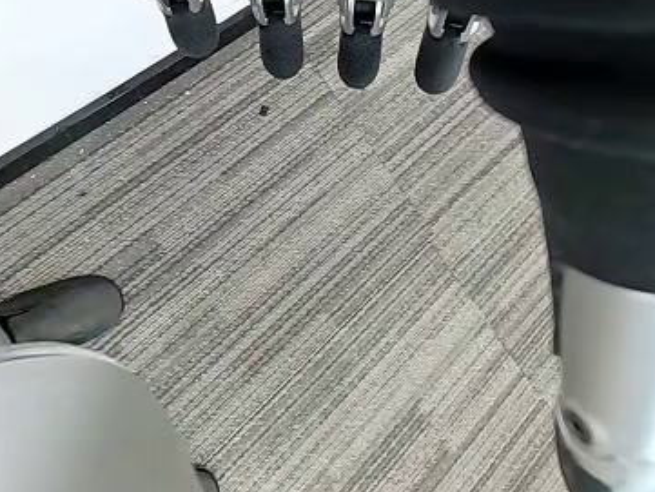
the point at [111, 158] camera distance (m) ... 0.57
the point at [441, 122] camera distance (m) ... 0.74
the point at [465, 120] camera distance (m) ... 0.76
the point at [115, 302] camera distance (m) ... 0.57
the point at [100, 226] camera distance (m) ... 0.57
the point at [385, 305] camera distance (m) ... 0.69
